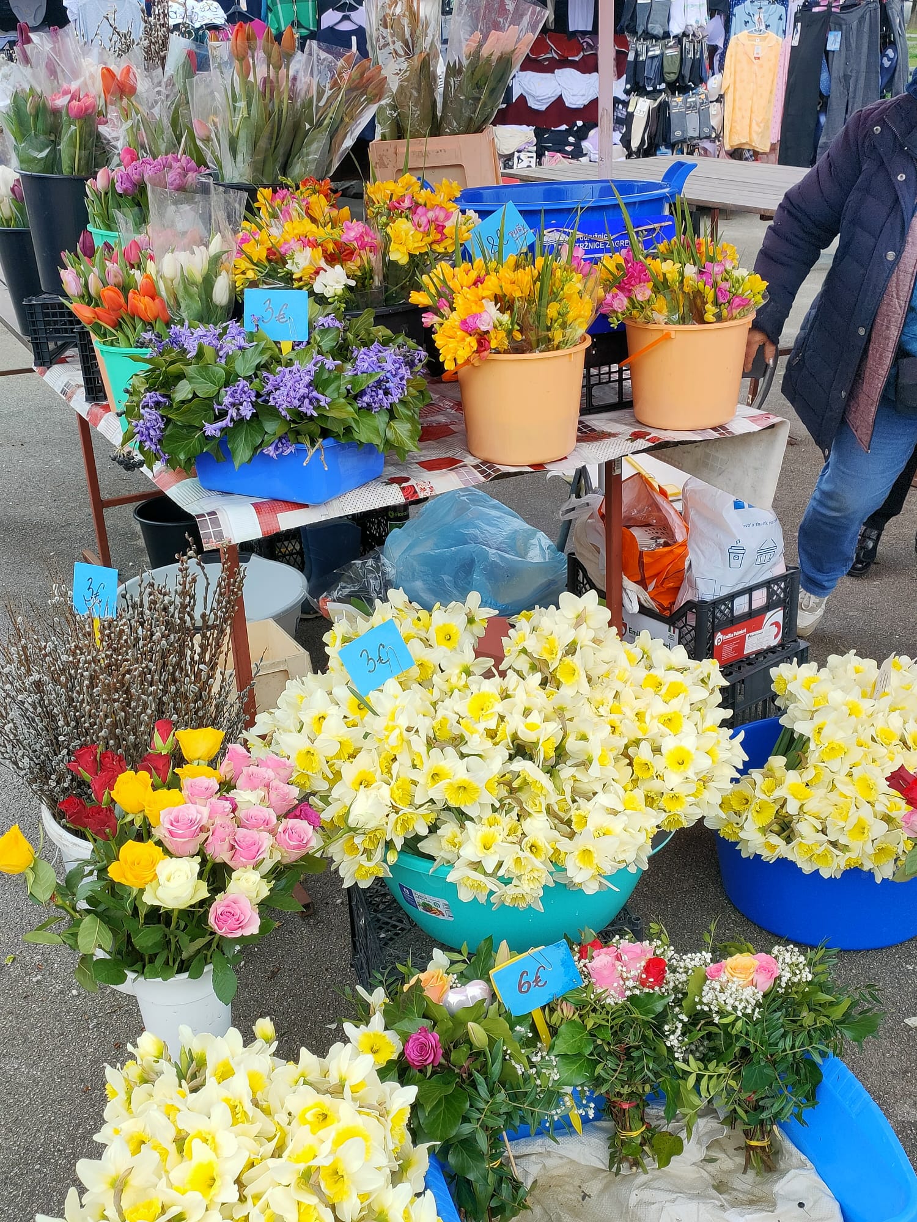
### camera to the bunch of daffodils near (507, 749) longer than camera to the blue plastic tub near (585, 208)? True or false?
False

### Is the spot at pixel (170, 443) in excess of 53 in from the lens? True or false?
True

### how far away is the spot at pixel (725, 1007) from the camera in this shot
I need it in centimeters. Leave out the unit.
221.3

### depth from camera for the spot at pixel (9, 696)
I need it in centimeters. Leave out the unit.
249.1

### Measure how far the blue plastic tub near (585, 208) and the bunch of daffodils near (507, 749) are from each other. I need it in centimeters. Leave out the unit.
110.3

